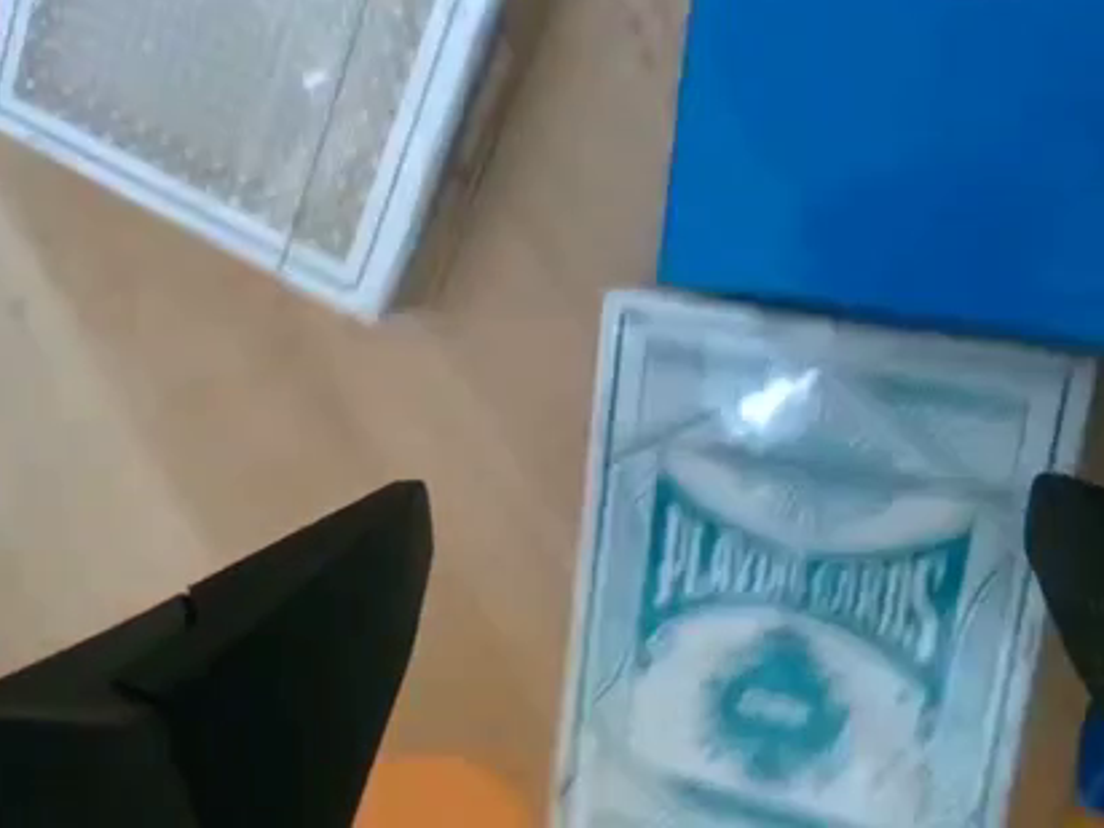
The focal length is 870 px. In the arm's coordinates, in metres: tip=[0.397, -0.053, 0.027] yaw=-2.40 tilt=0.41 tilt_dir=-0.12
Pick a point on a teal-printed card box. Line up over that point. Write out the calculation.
Teal-printed card box: pixel (810, 588)
Where the gripper would land: (741, 486)
Offset right in the picture ≈ 0.009 m
Offset up in the picture ≈ -0.014 m
Picture right, in the arm's axes = (cos(yaw), sin(yaw)) = (cos(-2.40), sin(-2.40)) = (-0.737, -0.675)
Picture up, in the arm's axes = (-sin(yaw), cos(yaw)) = (0.675, -0.737)
Move = offset right × picture right + offset up × picture up = 0.009 × (-0.737, -0.675) + (-0.014) × (0.675, -0.737) = (-0.016, 0.004) m
Goal = tip + move = (0.397, -0.053) + (-0.016, 0.004) = (0.381, -0.049) m
Length of the move = √((-0.016)² + 0.004²) = 0.016 m
Lined up already (within 0.02 m)? 0.016 < 0.02, so yes
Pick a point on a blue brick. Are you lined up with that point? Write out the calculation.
Blue brick: pixel (974, 132)
Where the gripper would land: (741, 486)
Offset right in the picture ≈ 0.029 m
Offset up in the picture ≈ 0.045 m
Picture right, in the arm's axes = (cos(yaw), sin(yaw)) = (cos(-2.40), sin(-2.40)) = (-0.737, -0.675)
Picture up, in the arm's axes = (-sin(yaw), cos(yaw)) = (0.675, -0.737)
Move = offset right × picture right + offset up × picture up = 0.029 × (-0.737, -0.675) + 0.045 × (0.675, -0.737) = (0.009, -0.053) m
Goal = tip + move = (0.397, -0.053) + (0.009, -0.053) = (0.406, -0.106) m
Length of the move = √(0.009² + (-0.053)²) = 0.054 m
Lined up (within 0.02 m)? 0.054 ≥ 0.02, so no
